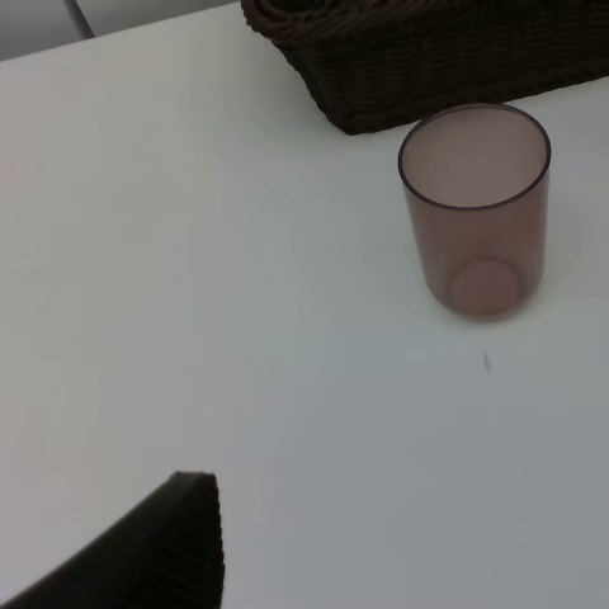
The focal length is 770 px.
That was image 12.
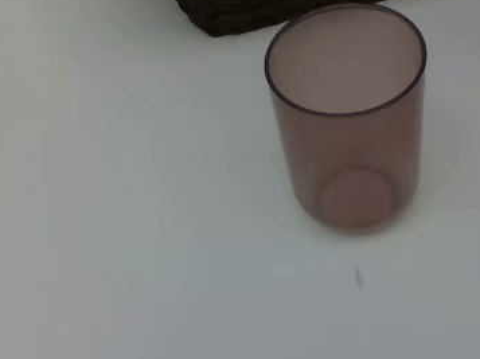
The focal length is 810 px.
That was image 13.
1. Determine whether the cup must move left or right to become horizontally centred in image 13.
left
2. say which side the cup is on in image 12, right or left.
right
